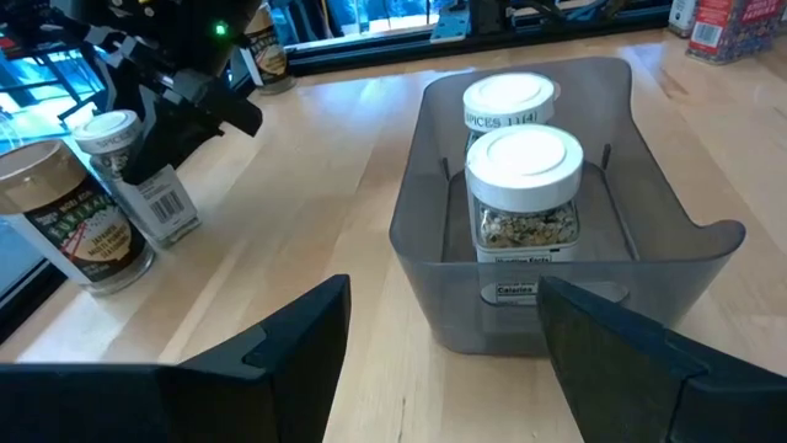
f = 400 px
Query: When the white-lidded jar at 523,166 is moved to the tan lid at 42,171, does it go right or left in the photo?
Result: Left.
Query: Is the robot's gripper left of the grey tray at 635,229 in this frame?
Result: Yes.
Query: is the grey tray at 635,229 closer to the camera than the white-lidded jar or farther? one word please
Result: Farther.
Query: Quick one: is the white-lidded jar closer to the lens than the tan lid, or farther?
Result: Closer.
